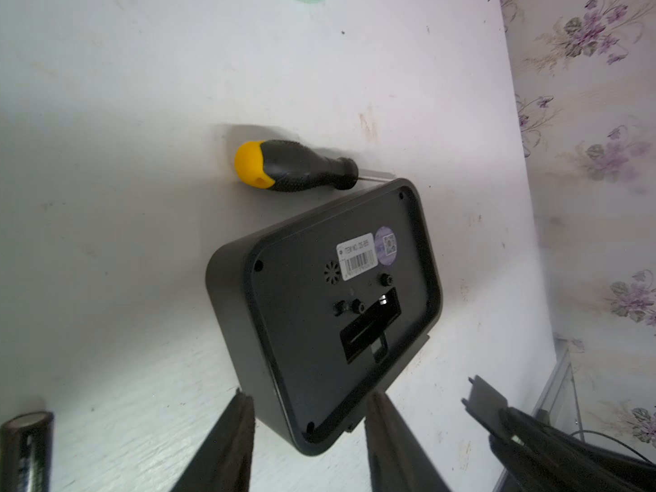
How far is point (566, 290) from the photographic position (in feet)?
2.09

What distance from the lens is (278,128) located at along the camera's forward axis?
0.607 feet

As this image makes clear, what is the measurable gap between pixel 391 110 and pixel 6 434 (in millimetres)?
295

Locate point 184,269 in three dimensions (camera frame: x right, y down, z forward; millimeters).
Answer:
(-69, 10, 142)

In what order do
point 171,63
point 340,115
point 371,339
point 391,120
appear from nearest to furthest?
point 171,63 < point 371,339 < point 340,115 < point 391,120

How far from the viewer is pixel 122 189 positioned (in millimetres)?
126

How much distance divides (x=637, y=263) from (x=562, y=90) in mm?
319

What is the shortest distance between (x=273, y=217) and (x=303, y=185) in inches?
1.01

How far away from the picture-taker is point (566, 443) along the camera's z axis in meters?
0.13

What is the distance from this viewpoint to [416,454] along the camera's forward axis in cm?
7.1

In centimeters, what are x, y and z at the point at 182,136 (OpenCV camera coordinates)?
(-7.2, -5.1, 14.4)

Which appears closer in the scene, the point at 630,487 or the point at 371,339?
the point at 630,487

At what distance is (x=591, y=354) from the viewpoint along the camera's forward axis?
0.63 m

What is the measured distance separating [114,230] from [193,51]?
9.5 centimetres

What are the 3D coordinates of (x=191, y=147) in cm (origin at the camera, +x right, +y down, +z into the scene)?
(-6.9, -4.7, 14.7)

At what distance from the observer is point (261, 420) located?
15.3 centimetres

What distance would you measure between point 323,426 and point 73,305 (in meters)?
0.12

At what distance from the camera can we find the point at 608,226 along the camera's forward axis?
57.4 cm

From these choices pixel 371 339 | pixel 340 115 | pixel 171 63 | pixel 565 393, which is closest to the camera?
pixel 171 63

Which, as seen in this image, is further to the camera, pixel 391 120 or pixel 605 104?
pixel 605 104

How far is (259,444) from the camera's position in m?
0.17

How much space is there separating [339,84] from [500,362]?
0.37 meters

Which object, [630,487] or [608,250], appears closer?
[630,487]
